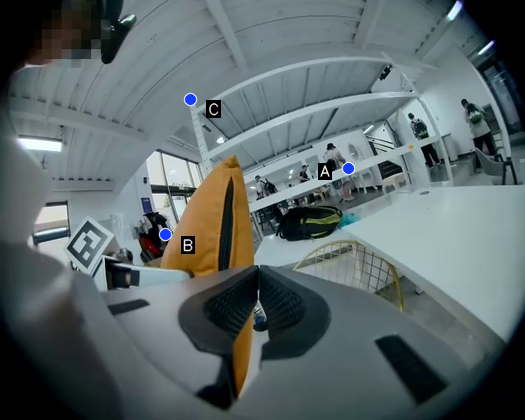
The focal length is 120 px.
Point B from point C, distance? About 328.7 centimeters.
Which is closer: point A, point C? Point A.
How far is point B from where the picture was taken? About 290.6 centimeters.
